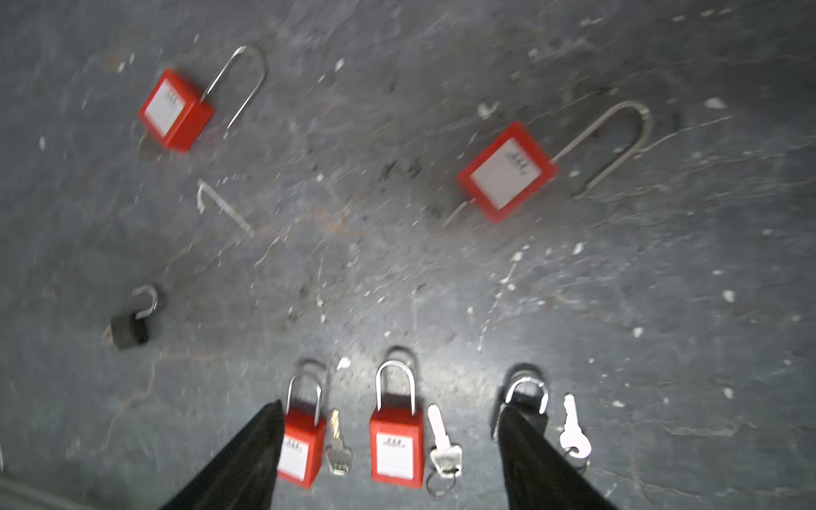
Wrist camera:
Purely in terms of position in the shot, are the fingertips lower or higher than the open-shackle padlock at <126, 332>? lower
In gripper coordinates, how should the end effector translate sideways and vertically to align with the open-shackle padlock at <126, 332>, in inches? left by 10 inches, down by 4 inches
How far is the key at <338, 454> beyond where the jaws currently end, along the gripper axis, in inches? 3 inches
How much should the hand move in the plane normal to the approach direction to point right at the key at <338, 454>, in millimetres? left by 42 millimetres, down by 165 millimetres
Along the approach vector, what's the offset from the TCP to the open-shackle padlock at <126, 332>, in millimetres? 157 millimetres
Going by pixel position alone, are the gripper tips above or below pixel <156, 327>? below
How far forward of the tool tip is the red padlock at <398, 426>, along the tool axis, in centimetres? 7 centimetres
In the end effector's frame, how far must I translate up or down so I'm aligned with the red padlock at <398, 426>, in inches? down by 4 inches
